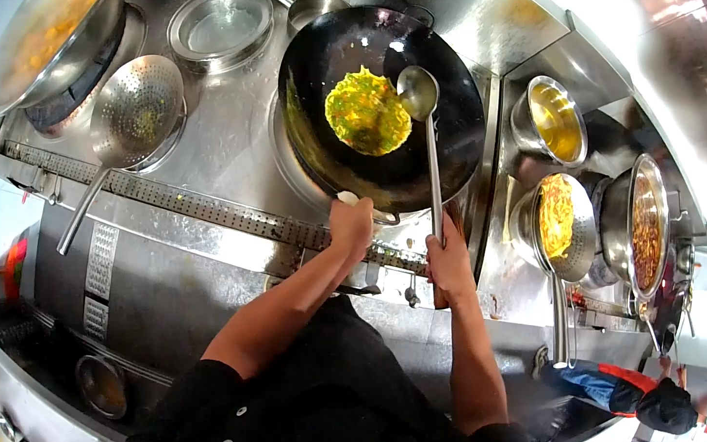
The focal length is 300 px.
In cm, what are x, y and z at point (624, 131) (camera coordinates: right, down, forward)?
(117.1, -42.1, 85.8)

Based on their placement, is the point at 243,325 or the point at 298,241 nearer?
the point at 243,325

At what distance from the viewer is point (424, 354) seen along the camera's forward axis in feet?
5.10

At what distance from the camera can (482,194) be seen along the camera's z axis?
811mm

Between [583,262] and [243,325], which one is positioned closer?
[243,325]

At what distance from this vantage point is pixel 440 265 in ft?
1.43

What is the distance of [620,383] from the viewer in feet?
3.56

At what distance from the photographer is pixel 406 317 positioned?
1564 mm

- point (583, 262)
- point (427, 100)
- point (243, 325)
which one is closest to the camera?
point (243, 325)

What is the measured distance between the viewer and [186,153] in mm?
677

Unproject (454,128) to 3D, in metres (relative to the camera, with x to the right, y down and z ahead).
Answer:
(0.245, -0.231, 0.682)

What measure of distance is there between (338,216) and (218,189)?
393 millimetres

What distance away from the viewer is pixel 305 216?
0.74m

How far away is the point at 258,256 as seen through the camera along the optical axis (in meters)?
0.67

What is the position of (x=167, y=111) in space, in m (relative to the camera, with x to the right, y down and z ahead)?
(-0.492, -0.293, 0.639)

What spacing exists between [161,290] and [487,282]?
1.44m

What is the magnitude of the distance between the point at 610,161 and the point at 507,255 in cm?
94.4

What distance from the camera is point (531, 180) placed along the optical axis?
2.629 feet

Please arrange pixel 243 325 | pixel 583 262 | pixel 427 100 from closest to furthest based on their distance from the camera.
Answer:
pixel 243 325 < pixel 427 100 < pixel 583 262

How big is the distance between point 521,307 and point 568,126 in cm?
61.6

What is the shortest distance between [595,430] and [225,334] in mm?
2376

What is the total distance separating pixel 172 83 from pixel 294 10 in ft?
1.28
